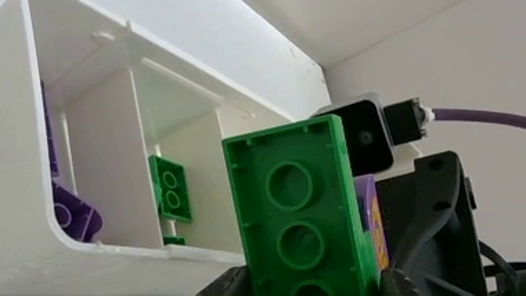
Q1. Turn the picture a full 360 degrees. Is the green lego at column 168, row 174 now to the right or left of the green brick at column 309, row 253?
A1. Left

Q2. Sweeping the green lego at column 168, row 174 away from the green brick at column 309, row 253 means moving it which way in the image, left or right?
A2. Left

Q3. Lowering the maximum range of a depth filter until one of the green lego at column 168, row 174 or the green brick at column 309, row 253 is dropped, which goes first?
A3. The green lego

